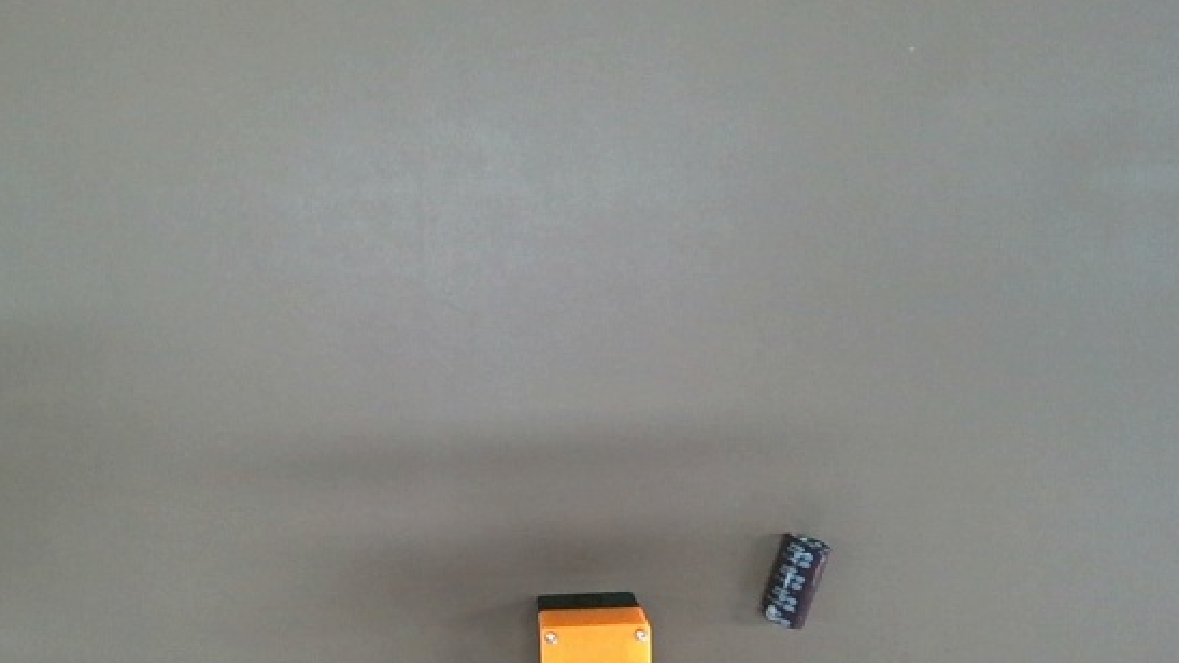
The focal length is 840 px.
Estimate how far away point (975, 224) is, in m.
0.564
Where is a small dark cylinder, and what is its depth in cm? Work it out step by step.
Pixel: (794, 577)
Endpoints: (777, 625), (809, 536)
Size in the image = √((809 - 777)² + (625 - 536)²) = 95 px
Real size ≈ 6.6 cm
Depth = focal length · real size / size in the image = 840 · 6.6 / 95 = 58.4 cm
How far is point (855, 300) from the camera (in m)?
0.571
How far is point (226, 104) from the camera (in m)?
0.550
